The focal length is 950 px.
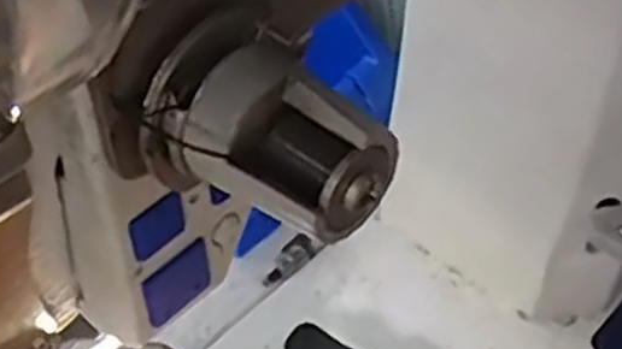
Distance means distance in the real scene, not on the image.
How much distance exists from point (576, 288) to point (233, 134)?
0.367m

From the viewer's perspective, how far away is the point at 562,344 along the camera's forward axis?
464 mm

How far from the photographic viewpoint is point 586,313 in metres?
0.467

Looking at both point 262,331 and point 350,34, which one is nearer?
point 262,331

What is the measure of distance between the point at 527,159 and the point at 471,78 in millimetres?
46

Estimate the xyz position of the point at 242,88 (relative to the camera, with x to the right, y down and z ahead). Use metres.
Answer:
(-0.009, -0.012, 0.131)

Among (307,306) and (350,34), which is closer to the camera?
(307,306)

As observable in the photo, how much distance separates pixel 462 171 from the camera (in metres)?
0.468

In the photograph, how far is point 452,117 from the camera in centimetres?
45.6

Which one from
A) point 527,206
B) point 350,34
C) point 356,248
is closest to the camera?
point 527,206

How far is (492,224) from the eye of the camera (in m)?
0.473

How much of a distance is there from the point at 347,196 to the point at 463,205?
0.356 metres

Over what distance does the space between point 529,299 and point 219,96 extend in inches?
14.59

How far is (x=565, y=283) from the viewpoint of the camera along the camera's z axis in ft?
1.519

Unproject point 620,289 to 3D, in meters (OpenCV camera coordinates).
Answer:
(0.154, 0.057, 0.459)

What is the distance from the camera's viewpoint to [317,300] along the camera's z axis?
0.485 m

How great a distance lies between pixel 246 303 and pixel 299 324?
0.106 ft

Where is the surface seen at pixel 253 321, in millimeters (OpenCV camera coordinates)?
(-29, 75, 479)

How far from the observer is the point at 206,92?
13.2cm

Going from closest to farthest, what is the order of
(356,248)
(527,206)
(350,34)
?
(527,206), (356,248), (350,34)

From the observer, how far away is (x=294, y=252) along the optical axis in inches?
19.77
